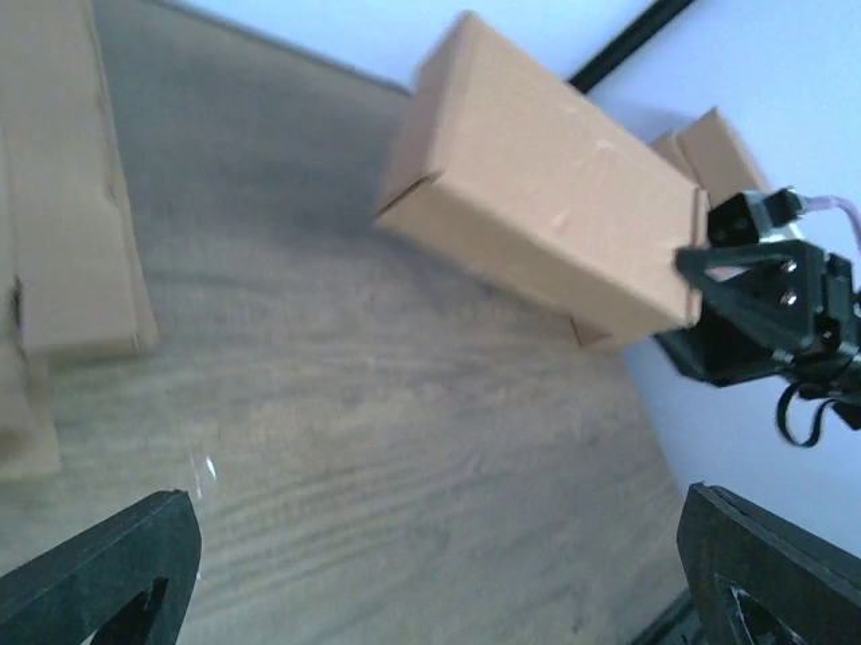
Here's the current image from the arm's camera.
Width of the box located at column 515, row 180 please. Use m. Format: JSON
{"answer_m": 0.104}
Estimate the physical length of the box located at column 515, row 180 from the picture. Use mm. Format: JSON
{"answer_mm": 169}
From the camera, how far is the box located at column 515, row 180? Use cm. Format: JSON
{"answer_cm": 23.9}
